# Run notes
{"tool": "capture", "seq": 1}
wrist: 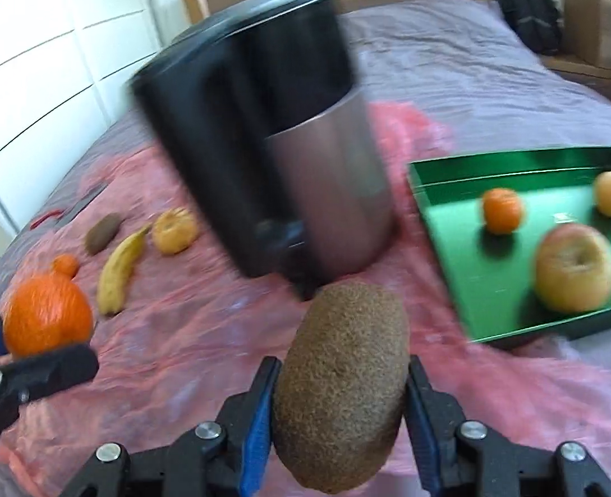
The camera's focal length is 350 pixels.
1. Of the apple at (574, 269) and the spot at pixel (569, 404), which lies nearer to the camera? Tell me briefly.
The spot at pixel (569, 404) is closer to the camera.
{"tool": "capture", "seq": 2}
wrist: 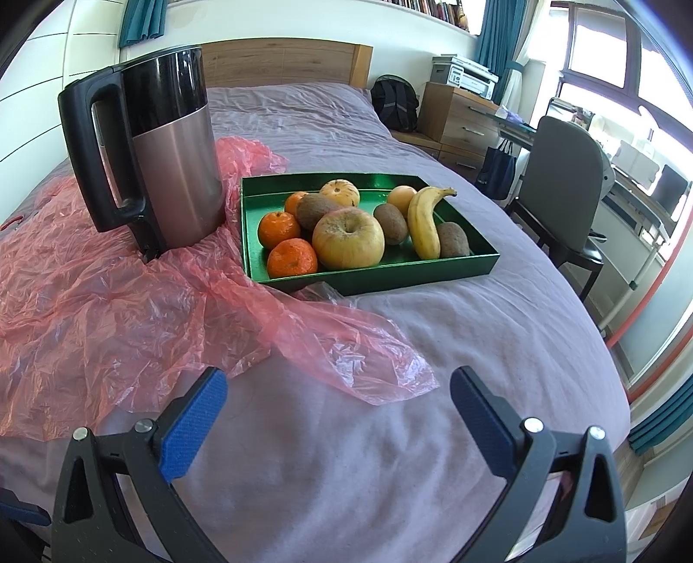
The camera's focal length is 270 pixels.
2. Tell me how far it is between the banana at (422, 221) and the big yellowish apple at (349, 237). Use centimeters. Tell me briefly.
Roughly 12.0 cm.
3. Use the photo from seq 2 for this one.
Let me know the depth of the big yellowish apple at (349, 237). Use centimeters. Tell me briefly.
Around 22.6 cm.
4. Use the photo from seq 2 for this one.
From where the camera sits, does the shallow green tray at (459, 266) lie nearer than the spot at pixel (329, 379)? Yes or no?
No
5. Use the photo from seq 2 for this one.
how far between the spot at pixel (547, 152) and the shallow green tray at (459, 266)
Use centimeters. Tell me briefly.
They're about 93.7 cm apart.
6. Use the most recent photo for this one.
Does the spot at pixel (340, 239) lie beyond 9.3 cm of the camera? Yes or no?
Yes
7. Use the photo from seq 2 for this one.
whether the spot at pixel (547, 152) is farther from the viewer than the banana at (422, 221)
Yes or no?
Yes
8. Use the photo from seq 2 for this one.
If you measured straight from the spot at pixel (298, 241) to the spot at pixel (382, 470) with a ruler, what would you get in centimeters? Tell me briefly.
roughly 18.8 cm
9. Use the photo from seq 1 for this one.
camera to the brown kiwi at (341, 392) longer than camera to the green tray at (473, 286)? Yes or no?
No
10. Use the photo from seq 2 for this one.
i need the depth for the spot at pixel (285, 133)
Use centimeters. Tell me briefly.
Approximately 64.8 cm.
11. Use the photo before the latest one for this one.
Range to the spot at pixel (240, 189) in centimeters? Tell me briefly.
That's 18.0 cm.
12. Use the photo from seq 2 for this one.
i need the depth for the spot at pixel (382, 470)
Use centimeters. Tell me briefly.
Approximately 12.9 cm.
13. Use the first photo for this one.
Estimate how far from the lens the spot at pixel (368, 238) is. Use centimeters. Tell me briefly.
It's about 28.2 cm away.
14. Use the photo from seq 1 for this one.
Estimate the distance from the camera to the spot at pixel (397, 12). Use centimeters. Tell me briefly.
It's 110.7 cm away.
